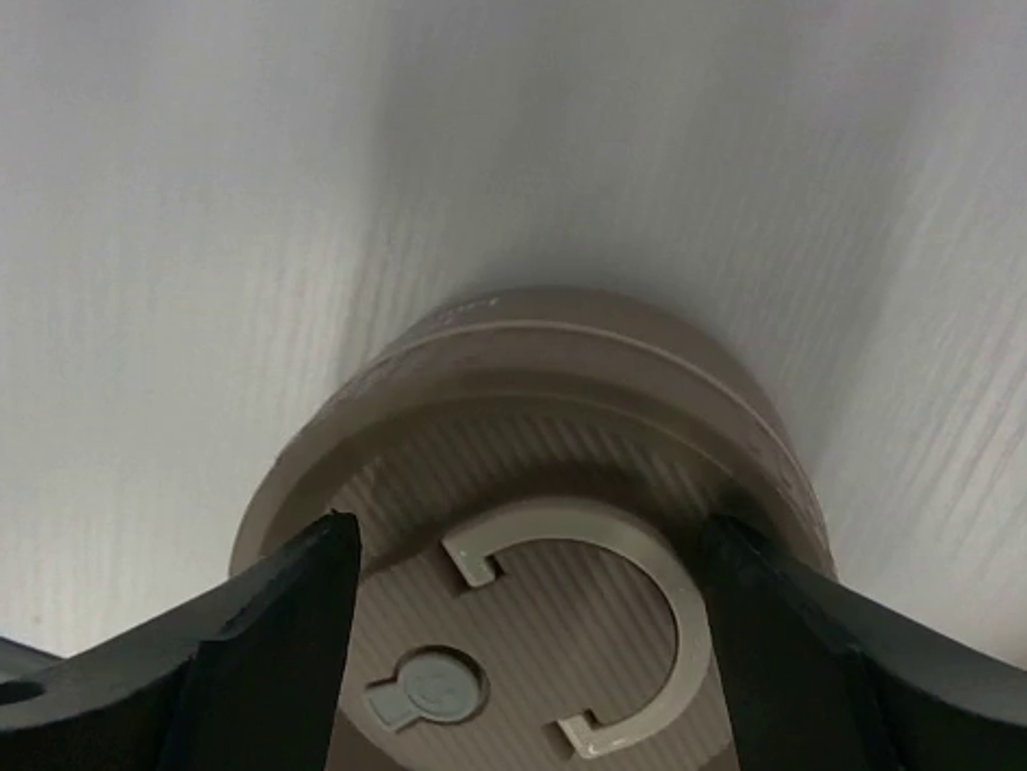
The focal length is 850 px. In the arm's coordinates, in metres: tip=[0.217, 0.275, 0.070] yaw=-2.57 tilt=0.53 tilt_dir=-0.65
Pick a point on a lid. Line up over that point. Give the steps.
Lid: pixel (533, 454)
Spot straight below the gripper: (528, 537)
Error right in the picture ≈ -0.001 m
Error up in the picture ≈ 0.014 m
Picture right, in the arm's axes = (cos(yaw), sin(yaw)) = (cos(-2.57), sin(-2.57)) = (-0.841, -0.541)
Picture up, in the arm's axes = (-sin(yaw), cos(yaw)) = (0.541, -0.841)
Move = error right × picture right + error up × picture up = -0.001 × (-0.841, -0.541) + 0.014 × (0.541, -0.841) = (0.008, -0.011) m
Goal = tip + move = (0.217, 0.275) + (0.008, -0.011) = (0.225, 0.264) m
Length of the move = √(0.008² + (-0.011)²) = 0.014 m
Lined up already (within 0.02 m)? 0.014 < 0.02, so yes
